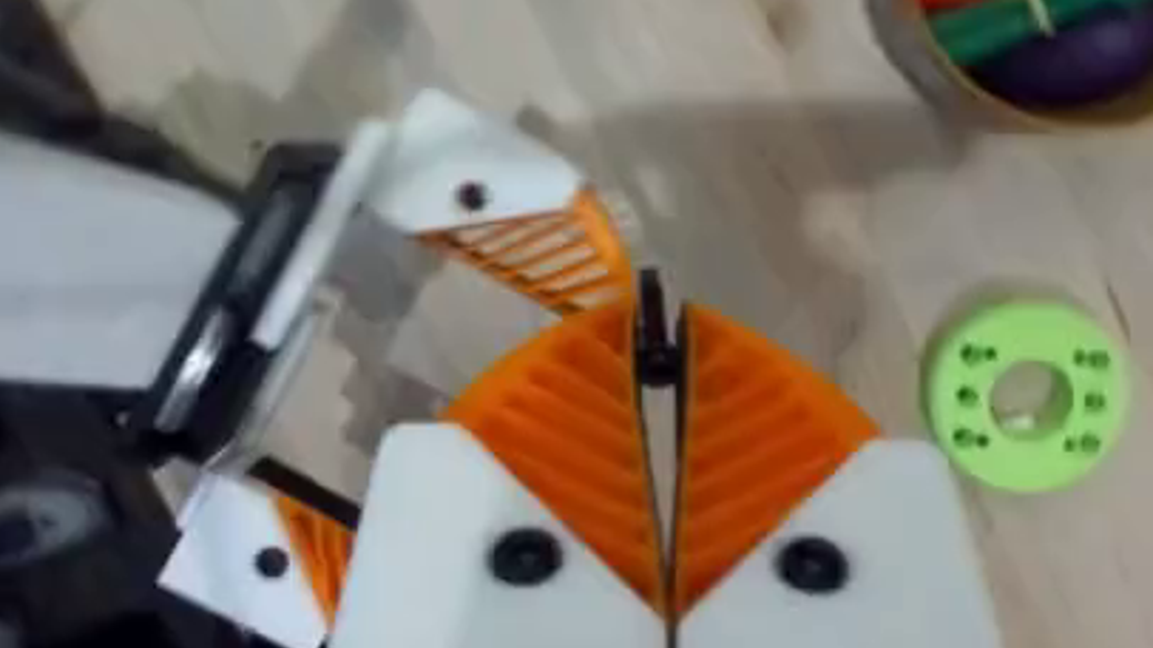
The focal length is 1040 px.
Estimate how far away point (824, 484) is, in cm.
15.7
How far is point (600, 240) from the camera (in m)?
0.309
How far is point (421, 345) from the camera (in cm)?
48.9
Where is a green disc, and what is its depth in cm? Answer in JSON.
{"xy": [1023, 385], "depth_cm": 48.1}
